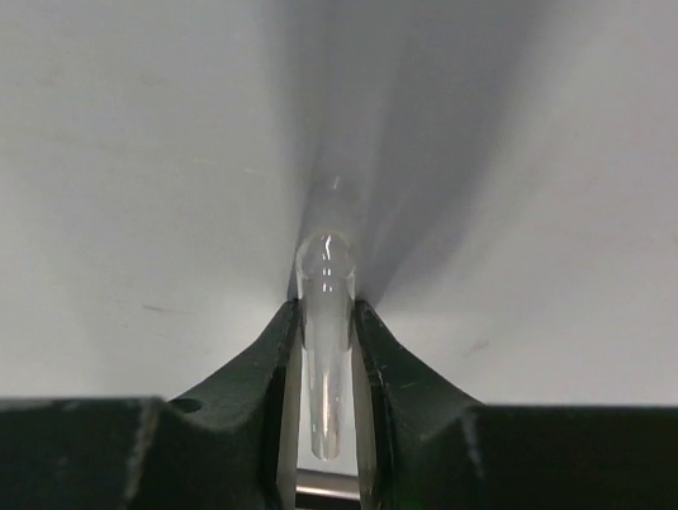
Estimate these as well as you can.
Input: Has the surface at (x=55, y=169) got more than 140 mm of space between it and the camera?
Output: no
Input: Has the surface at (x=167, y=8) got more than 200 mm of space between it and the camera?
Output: no
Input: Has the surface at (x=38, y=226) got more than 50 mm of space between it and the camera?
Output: yes
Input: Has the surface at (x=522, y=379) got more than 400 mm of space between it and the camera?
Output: no
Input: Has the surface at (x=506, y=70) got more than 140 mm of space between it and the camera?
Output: no
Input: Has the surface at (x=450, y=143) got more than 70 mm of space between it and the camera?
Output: yes
